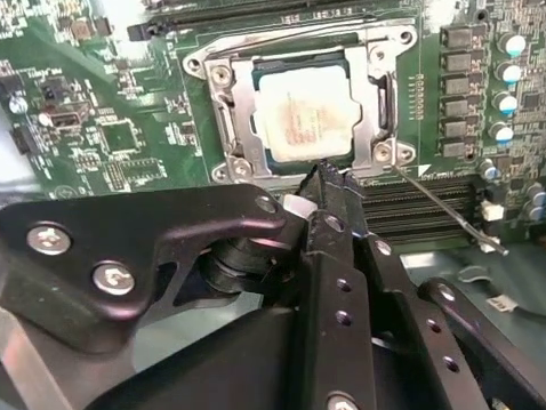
**Compared to the spot at (359, 382), how much farther from the lens is the cpu cover located at (377, 94)? Measure in centimeters. No need to be exact. Say it as you would aloud.**
Thirteen centimetres.

**Compared to the spot at (166, 279), how much farther from the lens is the spot at (531, 344)? Measure in centimeters. No need to be exact. Say it as you would aloud.**
Ten centimetres.

**Compared to the spot at (276, 398), how much farther from the lens is the spot at (179, 79)? Measure in centimeters. No need to be exact. Say it as you would aloud.**
Fourteen centimetres.

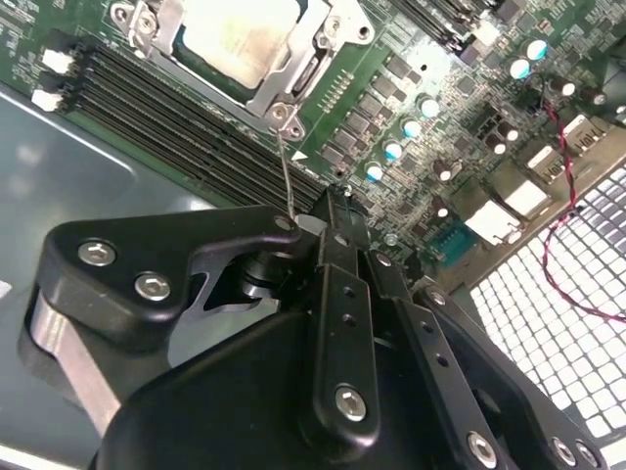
**Compared to the spot at (130, 296), how much farther from the lens is the cpu cover located at (293, 74)? Measure in centimeters. No need to be exact. Say it as you would aloud.**
Eleven centimetres.

